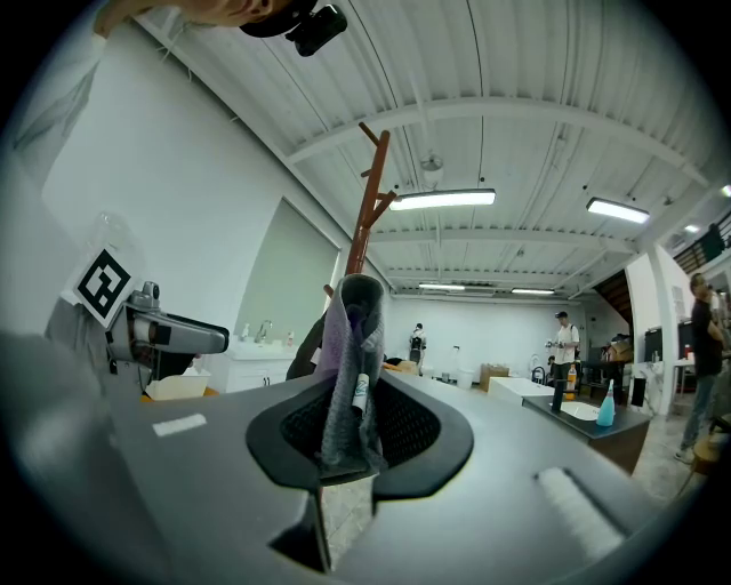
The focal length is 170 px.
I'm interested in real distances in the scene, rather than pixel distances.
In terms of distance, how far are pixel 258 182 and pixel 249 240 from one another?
2.099 feet

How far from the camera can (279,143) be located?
1368mm

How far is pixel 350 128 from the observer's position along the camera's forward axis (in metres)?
1.183

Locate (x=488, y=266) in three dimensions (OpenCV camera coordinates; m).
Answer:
(2.634, -0.404, 3.255)

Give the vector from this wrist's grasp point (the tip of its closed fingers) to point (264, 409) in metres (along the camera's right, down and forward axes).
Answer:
(-0.035, -0.002, -0.052)

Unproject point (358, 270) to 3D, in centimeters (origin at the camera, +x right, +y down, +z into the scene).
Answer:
(-1.6, -2.9, 32.1)

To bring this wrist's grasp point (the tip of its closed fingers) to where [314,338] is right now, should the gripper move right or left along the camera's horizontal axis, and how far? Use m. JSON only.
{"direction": "left", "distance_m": 0.089}

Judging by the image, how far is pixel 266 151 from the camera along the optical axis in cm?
145.9

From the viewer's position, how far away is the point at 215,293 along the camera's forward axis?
3.882 ft

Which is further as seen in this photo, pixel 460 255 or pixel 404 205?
pixel 460 255

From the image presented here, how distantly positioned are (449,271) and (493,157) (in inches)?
112.27

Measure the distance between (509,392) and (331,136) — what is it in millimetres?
3525

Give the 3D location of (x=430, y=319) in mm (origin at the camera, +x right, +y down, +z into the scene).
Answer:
(1778, 949, 4594)

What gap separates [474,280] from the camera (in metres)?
3.594

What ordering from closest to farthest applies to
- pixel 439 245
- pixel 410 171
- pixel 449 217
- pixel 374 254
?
pixel 410 171 → pixel 449 217 → pixel 439 245 → pixel 374 254

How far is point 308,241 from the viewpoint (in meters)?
2.266

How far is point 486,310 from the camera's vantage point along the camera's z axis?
404.8cm

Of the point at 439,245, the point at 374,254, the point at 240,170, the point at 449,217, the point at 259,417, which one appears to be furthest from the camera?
the point at 374,254

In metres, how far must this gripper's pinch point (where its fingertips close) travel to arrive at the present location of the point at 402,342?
4.951

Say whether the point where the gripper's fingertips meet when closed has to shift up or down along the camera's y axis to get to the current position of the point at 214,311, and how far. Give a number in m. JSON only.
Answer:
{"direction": "down", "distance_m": 0.167}

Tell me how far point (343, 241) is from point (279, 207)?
1.341 m

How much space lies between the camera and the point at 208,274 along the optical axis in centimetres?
112.7

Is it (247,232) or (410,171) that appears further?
(410,171)

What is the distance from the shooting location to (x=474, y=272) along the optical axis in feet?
11.754

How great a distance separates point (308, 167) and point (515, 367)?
19.182 ft

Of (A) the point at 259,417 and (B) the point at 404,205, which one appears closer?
(A) the point at 259,417

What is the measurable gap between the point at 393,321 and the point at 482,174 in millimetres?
4218
